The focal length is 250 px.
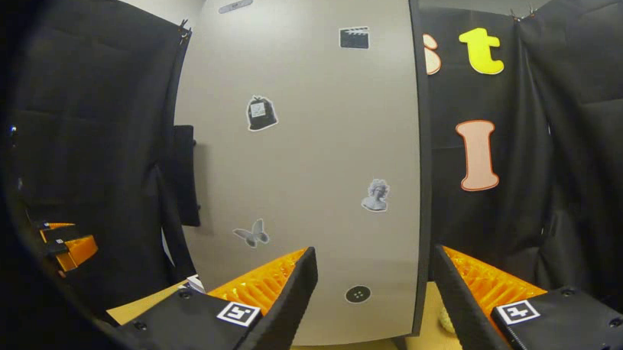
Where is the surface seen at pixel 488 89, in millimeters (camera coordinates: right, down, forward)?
(708, -390, 738)

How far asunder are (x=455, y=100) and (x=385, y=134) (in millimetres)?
701

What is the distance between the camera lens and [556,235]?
22.02 inches

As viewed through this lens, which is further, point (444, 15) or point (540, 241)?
point (444, 15)

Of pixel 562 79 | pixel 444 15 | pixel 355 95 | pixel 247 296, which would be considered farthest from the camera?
pixel 444 15

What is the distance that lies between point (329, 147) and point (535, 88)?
1012 millimetres

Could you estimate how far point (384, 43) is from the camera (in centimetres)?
30.3

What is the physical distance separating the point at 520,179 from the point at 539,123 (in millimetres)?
283

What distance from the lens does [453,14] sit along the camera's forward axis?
0.76m

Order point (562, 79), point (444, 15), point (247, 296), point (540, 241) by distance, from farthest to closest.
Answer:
1. point (444, 15)
2. point (540, 241)
3. point (562, 79)
4. point (247, 296)

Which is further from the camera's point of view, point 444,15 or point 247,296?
point 444,15

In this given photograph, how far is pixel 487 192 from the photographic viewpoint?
2.504 feet

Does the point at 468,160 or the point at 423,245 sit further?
the point at 468,160

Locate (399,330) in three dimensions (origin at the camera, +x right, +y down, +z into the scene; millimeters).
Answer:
(140, 354, 363)

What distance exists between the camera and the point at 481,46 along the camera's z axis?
28.64 inches

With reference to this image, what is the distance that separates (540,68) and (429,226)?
3.193 feet

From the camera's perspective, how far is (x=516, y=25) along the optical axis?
63.9cm

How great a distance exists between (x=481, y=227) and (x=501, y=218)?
0.10 meters

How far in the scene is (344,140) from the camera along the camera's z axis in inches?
12.75

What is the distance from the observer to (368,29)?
0.30 m

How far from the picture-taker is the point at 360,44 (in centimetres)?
30.3

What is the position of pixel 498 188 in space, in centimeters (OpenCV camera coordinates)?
(72.7, 8.4, 75.1)

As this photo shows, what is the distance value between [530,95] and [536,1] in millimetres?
693
